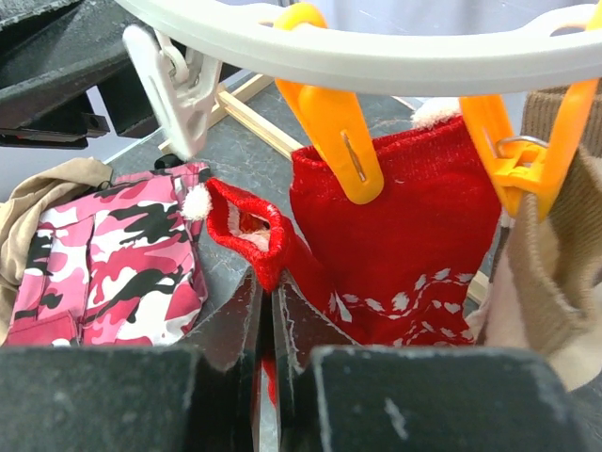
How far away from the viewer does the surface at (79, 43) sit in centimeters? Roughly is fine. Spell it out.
Twelve centimetres
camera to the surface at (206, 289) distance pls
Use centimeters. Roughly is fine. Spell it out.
Fifty centimetres
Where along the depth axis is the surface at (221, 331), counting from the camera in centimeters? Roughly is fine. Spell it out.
Eight centimetres
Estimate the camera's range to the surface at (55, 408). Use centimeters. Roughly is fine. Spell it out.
Three centimetres
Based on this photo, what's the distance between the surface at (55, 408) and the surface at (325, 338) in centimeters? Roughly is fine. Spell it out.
Six centimetres
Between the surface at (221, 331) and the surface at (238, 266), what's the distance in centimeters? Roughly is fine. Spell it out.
Forty-four centimetres
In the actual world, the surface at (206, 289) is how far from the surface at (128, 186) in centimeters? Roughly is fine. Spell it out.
Twenty-one centimetres
